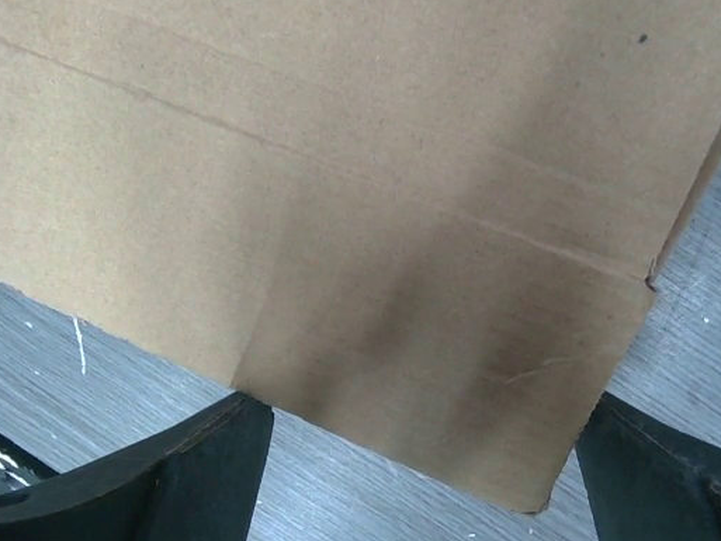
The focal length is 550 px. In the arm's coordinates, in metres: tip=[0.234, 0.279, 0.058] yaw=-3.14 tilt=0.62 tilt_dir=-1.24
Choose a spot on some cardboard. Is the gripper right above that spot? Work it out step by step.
Cardboard: at (390, 208)
Spot straight below the gripper: (415, 392)
Offset right in the image ≈ 0.000 m
Offset up in the image ≈ 0.051 m
Image right, in the arm's axes = (cos(yaw), sin(yaw)) = (cos(-3.14), sin(-3.14)) = (-1.000, -0.002)
Image up, in the arm's axes = (-sin(yaw), cos(yaw)) = (0.002, -1.000)
Move = offset right · image right + offset up · image up = 0.000 · (-1.000, -0.002) + 0.051 · (0.002, -1.000) = (0.000, -0.051) m
Target = tip + move = (0.234, 0.279) + (0.000, -0.051) = (0.234, 0.228) m
Length of the move = √(0.000² + (-0.051)²) = 0.051 m
Lined up (within 0.02 m)? 0.051 ≥ 0.02, so no
